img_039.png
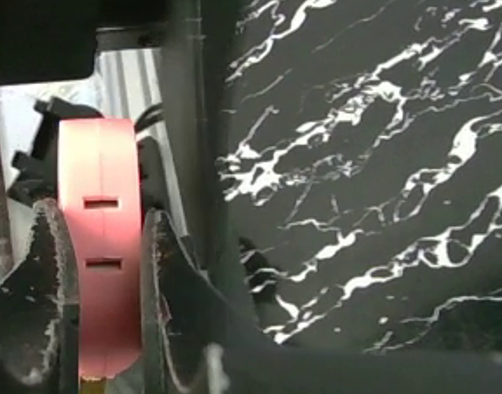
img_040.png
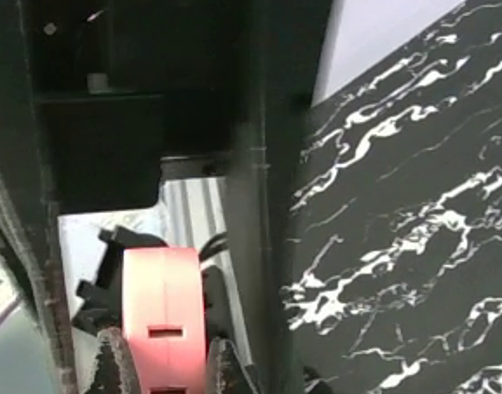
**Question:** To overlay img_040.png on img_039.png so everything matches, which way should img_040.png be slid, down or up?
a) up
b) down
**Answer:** a

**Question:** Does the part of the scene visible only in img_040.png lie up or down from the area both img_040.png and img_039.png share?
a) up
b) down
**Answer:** a

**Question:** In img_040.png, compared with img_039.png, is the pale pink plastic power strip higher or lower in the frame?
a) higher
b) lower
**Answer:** b

